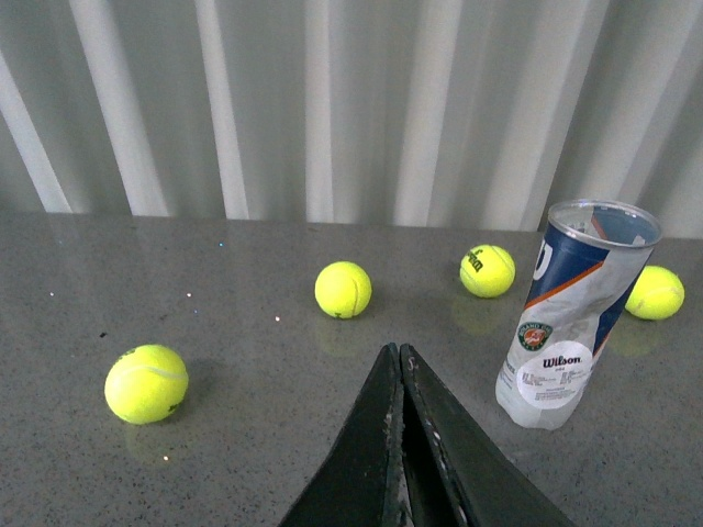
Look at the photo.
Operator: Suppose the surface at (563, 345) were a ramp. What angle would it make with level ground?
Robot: ~90 degrees.
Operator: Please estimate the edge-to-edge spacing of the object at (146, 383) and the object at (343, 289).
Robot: ~6.6 inches.
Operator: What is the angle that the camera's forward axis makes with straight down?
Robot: ~58 degrees.
